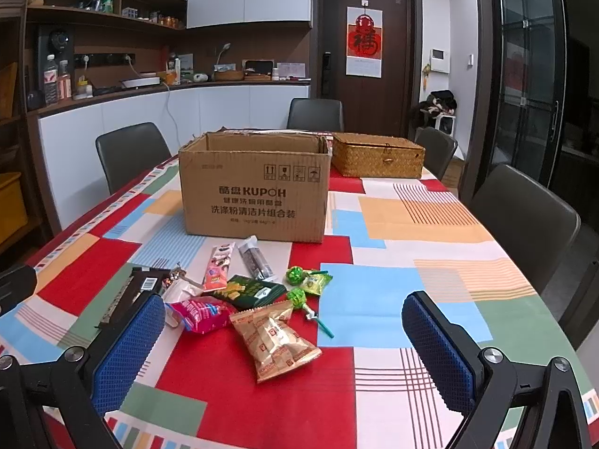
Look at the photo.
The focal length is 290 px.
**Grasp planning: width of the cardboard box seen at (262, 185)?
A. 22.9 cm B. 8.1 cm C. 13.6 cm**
A

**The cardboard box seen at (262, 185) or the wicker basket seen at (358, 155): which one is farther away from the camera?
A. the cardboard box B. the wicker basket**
B

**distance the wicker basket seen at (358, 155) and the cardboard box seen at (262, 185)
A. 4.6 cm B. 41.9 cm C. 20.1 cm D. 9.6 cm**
B

